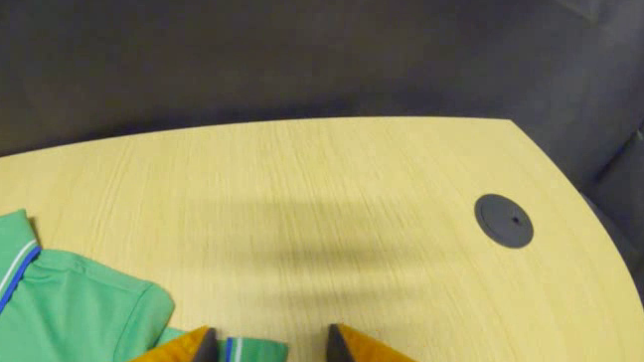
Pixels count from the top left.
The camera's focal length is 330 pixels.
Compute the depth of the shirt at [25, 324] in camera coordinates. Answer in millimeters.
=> about 107 mm
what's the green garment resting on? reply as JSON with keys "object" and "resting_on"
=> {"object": "green garment", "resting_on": "wooden table"}
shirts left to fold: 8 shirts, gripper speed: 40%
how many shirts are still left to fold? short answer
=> 8 shirts
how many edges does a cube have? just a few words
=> 12 edges
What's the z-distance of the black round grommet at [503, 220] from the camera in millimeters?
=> about 212 mm
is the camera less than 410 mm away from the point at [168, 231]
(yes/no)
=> yes
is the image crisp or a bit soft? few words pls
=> a bit soft and blurry
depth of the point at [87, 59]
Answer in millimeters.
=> about 184 mm
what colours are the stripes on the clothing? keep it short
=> blue and white
